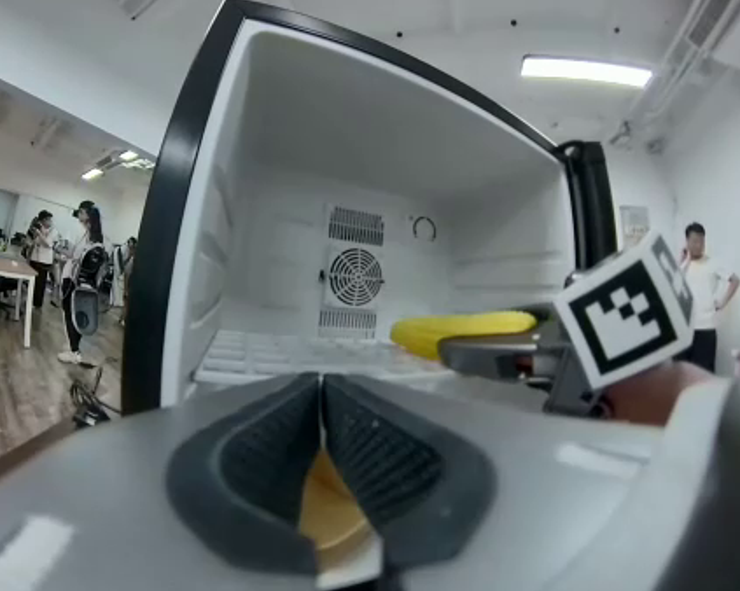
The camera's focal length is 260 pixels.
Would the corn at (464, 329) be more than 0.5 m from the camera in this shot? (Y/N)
N
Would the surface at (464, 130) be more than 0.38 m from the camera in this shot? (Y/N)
N
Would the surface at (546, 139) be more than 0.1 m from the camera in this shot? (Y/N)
Y
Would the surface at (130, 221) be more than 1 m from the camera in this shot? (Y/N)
Y
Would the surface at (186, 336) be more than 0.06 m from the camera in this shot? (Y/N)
Y
